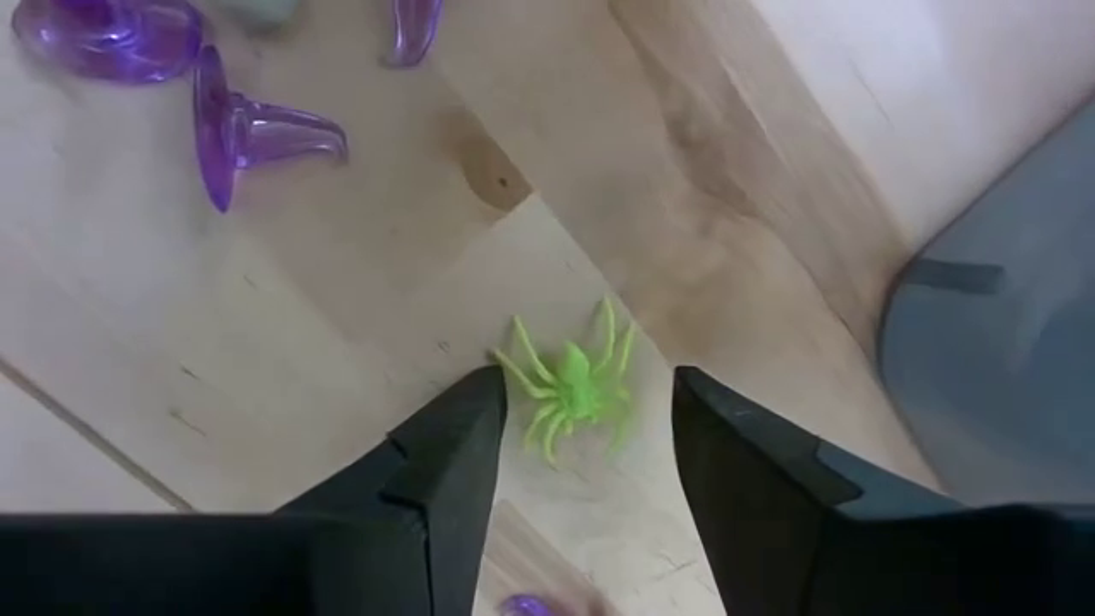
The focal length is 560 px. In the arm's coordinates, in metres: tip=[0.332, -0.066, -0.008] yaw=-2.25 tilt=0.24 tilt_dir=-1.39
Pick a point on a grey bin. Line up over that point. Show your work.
Grey bin: pixel (1010, 325)
Where the gripper would land: (594, 394)
Offset right in the picture ~ 0.071 m
Offset up in the picture ~ 0.017 m
Picture right, in the arm's axes = (cos(yaw), sin(yaw)) = (cos(-2.25), sin(-2.25)) = (-0.628, -0.778)
Picture up, in the arm's axes = (-sin(yaw), cos(yaw)) = (0.778, -0.628)
Move = offset right * picture right + offset up * picture up = 0.071 * (-0.628, -0.778) + 0.017 * (0.778, -0.628) = (-0.031, -0.066) m
Target = tip + move = (0.332, -0.066) + (-0.031, -0.066) = (0.301, -0.132) m
Distance to move = sqrt((-0.031)**2 + (-0.066)**2) = 0.073 m
Lined up before the move (within 0.02 m)? 0.073 >= 0.02, so no
